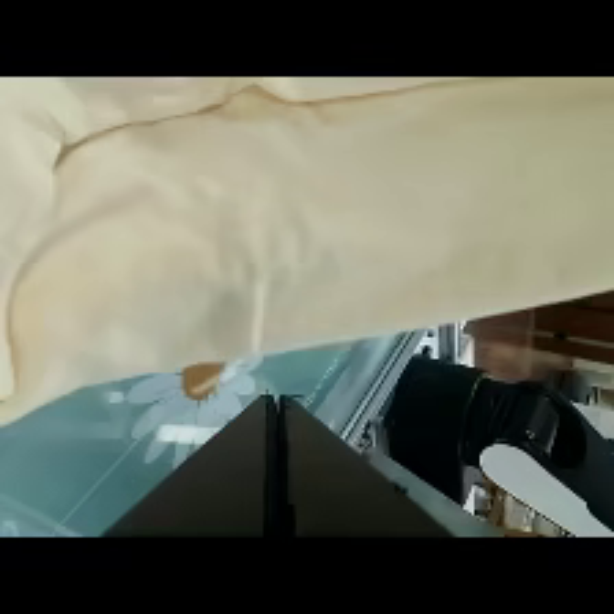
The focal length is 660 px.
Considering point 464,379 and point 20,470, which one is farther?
point 464,379

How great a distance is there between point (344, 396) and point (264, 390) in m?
0.13

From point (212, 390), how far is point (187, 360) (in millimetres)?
37

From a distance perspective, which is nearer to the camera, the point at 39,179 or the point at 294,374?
the point at 39,179

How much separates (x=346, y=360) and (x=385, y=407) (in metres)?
0.09

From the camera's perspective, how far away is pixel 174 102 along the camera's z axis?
1.047 feet

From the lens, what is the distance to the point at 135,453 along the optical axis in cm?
34.2

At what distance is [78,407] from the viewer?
301 mm

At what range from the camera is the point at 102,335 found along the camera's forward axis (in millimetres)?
304

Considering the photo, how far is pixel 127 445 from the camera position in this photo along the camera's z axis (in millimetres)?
335

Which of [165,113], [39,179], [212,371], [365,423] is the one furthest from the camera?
[365,423]

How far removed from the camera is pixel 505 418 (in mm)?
559

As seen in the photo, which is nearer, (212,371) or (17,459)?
(17,459)

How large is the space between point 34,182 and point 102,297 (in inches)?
2.41

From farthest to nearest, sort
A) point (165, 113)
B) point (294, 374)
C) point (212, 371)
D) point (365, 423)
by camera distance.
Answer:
point (365, 423) > point (294, 374) > point (212, 371) > point (165, 113)

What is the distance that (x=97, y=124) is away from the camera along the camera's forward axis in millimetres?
284

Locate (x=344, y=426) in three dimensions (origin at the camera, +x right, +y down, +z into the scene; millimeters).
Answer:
(50, 94, 568)

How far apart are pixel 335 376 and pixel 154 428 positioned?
0.22 metres

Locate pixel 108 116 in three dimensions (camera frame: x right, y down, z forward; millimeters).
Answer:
(-78, -88, 288)

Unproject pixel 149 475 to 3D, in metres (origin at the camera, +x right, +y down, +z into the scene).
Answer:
(-0.073, 0.085, 0.354)

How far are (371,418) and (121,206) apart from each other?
1.192 ft

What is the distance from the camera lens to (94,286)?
11.63 inches

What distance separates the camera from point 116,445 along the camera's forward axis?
12.90 inches
